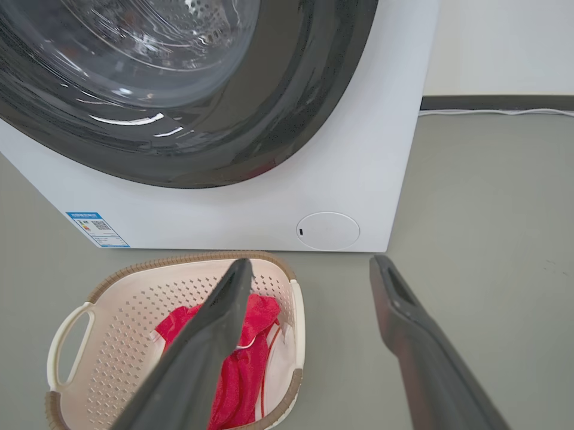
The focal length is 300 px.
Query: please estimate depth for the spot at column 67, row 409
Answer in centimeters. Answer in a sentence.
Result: The camera is 35.7 cm from the spot at column 67, row 409.
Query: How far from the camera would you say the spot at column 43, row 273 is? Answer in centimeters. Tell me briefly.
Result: Maybe 64.5 cm.
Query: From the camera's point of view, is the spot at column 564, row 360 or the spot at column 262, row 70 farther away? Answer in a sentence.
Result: The more distant is the spot at column 564, row 360.
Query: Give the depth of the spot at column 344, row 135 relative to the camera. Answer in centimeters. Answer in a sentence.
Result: The camera is 39.9 cm from the spot at column 344, row 135.
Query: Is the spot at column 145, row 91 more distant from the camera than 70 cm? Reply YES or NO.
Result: NO
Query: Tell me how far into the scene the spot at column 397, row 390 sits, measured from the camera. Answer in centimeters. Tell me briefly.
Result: Close to 40.6 cm.
